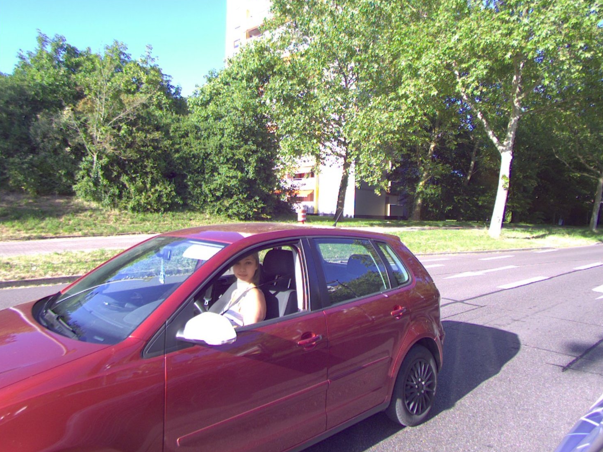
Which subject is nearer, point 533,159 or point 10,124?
point 10,124

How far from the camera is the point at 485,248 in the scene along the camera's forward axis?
18948 millimetres

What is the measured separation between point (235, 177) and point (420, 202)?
2044 centimetres

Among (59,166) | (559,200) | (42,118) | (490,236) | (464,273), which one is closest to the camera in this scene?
(464,273)

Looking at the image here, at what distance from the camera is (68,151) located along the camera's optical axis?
61.4 feet

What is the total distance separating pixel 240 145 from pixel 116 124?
657cm

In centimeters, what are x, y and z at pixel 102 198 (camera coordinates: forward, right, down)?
(1831, -934, -126)

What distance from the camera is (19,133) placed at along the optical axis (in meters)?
18.1

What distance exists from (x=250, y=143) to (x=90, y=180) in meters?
8.76

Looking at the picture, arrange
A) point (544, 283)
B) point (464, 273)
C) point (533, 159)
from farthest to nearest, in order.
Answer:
point (533, 159) → point (464, 273) → point (544, 283)

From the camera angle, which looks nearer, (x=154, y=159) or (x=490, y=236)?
(x=154, y=159)

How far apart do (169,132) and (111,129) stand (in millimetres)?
4028

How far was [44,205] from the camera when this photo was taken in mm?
16987

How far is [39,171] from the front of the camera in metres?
17.7

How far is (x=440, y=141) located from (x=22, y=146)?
35.6 m

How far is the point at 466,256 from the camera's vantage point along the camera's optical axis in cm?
1604

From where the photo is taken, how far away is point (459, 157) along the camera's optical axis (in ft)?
136

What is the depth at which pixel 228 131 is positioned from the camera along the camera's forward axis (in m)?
22.0

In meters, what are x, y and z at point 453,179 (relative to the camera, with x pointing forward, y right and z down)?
(43.03, 15.39, -4.64)

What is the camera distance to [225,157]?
71.6ft

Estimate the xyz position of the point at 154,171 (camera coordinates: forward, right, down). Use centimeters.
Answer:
(1967, -732, -260)

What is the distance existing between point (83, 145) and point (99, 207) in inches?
151

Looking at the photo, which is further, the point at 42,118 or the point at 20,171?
the point at 42,118
